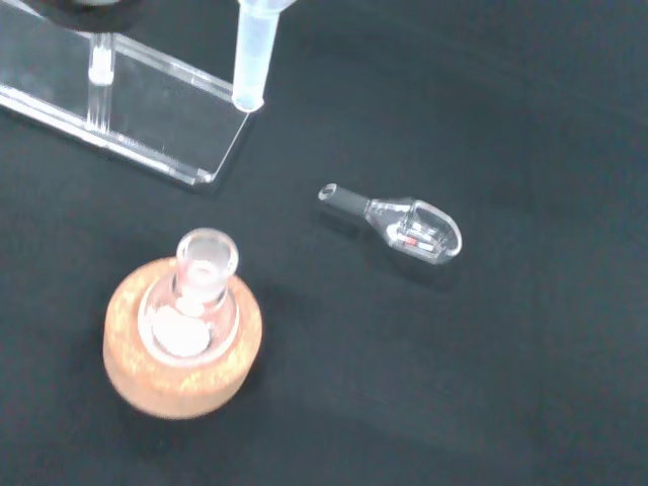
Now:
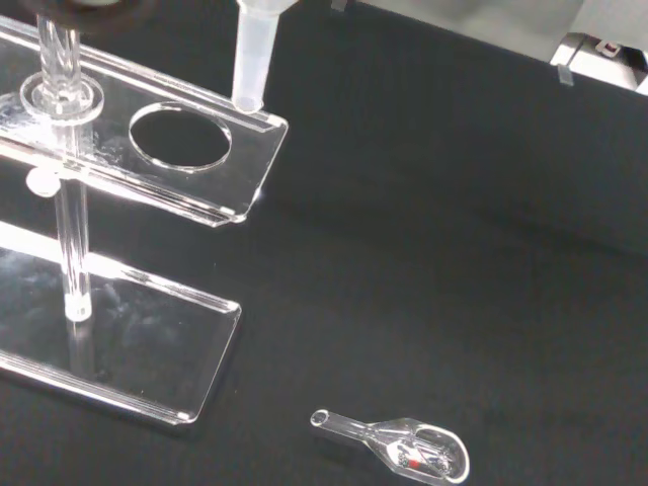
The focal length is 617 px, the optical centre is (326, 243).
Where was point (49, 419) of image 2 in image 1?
[73, 157]
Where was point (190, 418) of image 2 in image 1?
[207, 178]
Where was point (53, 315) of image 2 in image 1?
[76, 76]
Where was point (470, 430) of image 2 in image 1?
[461, 227]
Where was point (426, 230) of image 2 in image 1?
[430, 68]
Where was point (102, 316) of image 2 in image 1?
[123, 84]
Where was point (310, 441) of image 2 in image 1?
[316, 215]
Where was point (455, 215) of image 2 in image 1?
[457, 61]
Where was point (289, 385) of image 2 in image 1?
[298, 168]
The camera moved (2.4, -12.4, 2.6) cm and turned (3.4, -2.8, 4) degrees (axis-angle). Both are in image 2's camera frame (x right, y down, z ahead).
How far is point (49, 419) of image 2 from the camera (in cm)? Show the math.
Match in image 1: (73, 157)
Lens distortion: small
With the camera's turn undone = (73, 157) rotated by (-3.4, 2.8, -4) degrees = (105, 212)
Shift in y = 212 - 419 = -207 px
Pixels from centre = 212 - 243 = -31 px
Depth = (focal length × move down - pixels from centre × move ahead) / shift = (617 × (-12.4) - (-31) × 2.6) / (-207) = (-7650.8 - (-80.6)) / (-207) = -7570.2 / (-207) = 36.6 cm
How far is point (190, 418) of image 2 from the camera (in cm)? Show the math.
Match in image 1: (207, 178)
Lens distortion: small
With the camera's turn undone = (207, 178) rotated by (-3.4, 2.8, -4) degrees = (236, 222)
Shift in y = 222 - 418 = -196 px
Pixels from centre = 222 - 243 = -21 px
Depth = (focal length × move down - pixels from centre × move ahead) / shift = (617 × (-12.4) - (-21) × 2.6) / (-196) = (-7650.8 - (-54.6)) / (-196) = -7596.2 / (-196) = 38.8 cm
